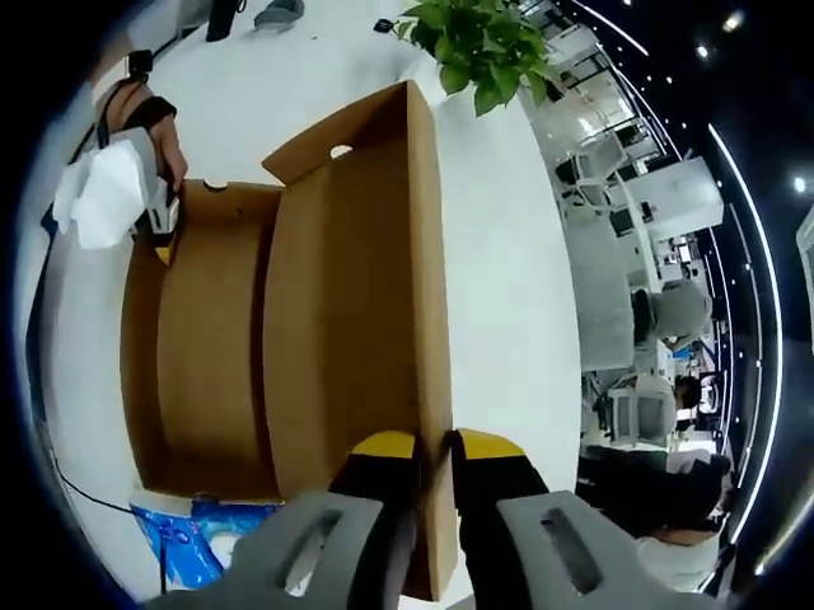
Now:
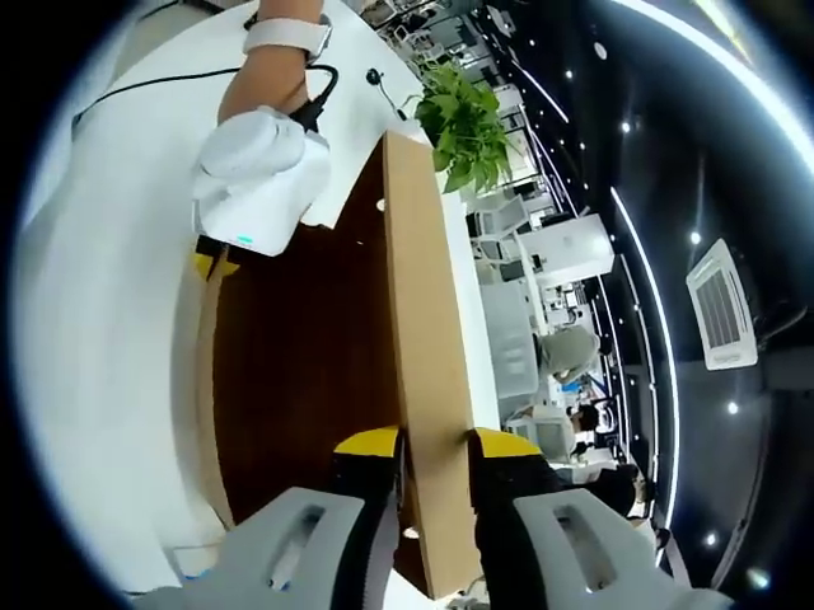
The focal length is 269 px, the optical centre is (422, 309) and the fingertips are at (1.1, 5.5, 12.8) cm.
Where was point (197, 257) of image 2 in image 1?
[157, 250]
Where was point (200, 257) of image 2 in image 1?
[159, 250]
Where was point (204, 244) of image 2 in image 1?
[156, 239]
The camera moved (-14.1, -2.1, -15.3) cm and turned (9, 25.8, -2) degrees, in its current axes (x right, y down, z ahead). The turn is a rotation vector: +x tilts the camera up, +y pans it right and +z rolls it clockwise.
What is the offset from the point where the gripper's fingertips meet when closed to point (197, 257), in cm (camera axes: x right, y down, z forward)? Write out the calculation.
Match in image 1: (157, 250)
Lens distortion: too large to triangulate
Estimated depth ≈ 19.2 cm
Right of the camera ≈ -22.1 cm
Down from the camera ≈ -5.1 cm
Offset = (right, down, depth) - fingertips = (-22.1, -5.1, 19.2) - (1.1, 5.5, 12.8) = (-23.2, -10.6, 6.4) cm
Would closing now pinch that exact spot? no
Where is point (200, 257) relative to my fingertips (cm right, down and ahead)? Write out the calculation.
Match in image 1: (159, 250)
Lens distortion: too large to triangulate
Estimated depth ≈ 19.1 cm
Right of the camera ≈ -21.6 cm
Down from the camera ≈ -5.1 cm
Offset = (right, down, depth) - fingertips = (-21.6, -5.1, 19.1) - (1.1, 5.5, 12.8) = (-22.7, -10.6, 6.3) cm
Would closing now pinch that exact spot? no
